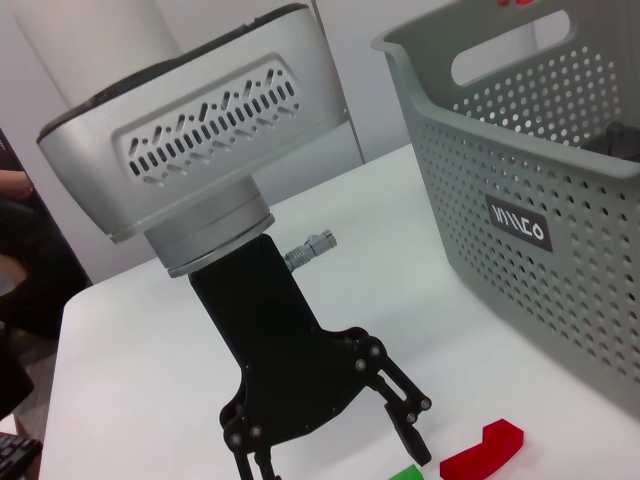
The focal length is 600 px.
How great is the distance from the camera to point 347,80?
772 mm

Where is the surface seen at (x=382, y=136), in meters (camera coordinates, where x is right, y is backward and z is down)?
(0.076, -0.810, -0.143)

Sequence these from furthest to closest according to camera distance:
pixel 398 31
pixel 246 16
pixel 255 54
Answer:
pixel 246 16, pixel 398 31, pixel 255 54

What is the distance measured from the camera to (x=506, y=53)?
2.646 feet

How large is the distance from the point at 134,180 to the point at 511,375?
0.850 ft

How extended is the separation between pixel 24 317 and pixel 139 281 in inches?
67.16

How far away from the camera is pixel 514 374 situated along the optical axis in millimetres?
378

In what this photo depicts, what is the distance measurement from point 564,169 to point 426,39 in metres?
0.225

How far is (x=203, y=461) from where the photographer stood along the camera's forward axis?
1.323 ft

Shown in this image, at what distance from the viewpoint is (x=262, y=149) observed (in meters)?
0.246

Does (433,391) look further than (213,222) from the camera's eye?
Yes

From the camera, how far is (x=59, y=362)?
1.918ft

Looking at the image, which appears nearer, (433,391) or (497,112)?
(433,391)

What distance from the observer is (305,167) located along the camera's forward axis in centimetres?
80.1

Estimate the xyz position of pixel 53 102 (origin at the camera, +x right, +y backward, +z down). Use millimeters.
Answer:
(-313, -703, -162)

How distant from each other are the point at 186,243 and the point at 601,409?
240 mm

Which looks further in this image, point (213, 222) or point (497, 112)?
point (497, 112)

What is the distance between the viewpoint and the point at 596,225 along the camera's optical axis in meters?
0.269

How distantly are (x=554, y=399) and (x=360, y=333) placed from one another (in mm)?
129

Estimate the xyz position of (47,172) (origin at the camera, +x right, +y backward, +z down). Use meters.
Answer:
(-0.334, -0.734, -0.085)

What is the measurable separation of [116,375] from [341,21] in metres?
0.485

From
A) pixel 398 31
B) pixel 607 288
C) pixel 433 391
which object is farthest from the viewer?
pixel 398 31

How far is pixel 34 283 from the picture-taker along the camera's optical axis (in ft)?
6.962
